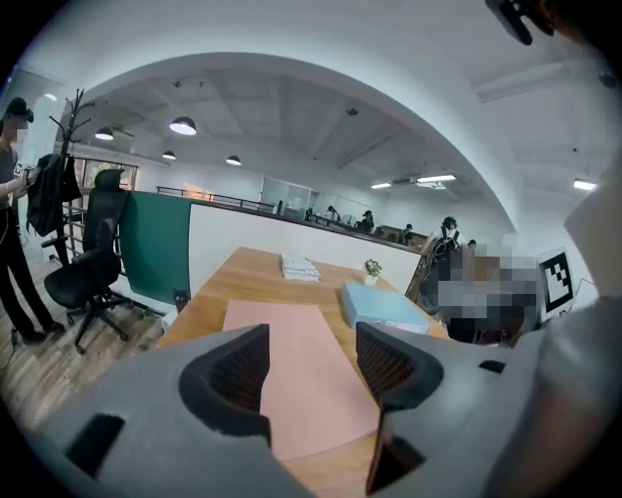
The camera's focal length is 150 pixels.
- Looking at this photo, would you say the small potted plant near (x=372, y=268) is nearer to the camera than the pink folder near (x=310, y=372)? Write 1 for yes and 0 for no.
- 0
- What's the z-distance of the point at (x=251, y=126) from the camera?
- Approximately 400.8 centimeters.
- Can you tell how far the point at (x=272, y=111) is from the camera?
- It's 314.1 centimeters away.
